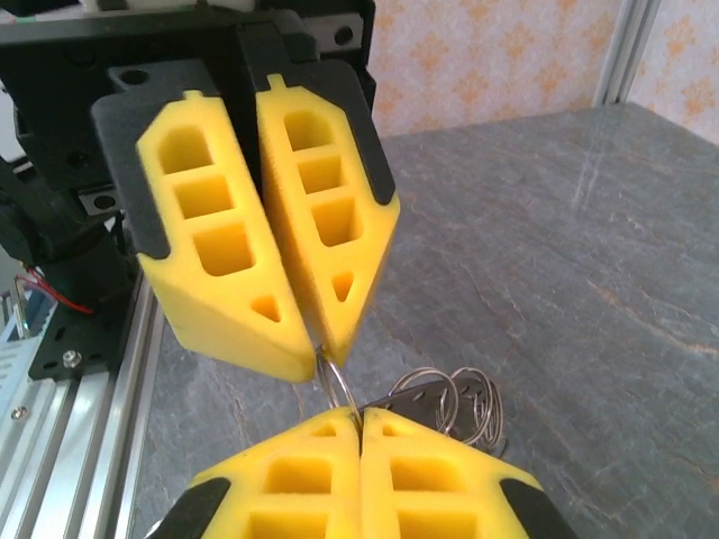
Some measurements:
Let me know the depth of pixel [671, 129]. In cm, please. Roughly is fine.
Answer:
approx. 63 centimetres
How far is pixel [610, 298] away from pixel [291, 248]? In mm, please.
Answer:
approx. 373 millimetres
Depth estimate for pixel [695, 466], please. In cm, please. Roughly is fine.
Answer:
approx. 28 centimetres
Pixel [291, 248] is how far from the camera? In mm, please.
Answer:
approx. 101 millimetres
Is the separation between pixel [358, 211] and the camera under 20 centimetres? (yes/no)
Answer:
yes
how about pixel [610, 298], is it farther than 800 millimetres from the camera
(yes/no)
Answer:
no
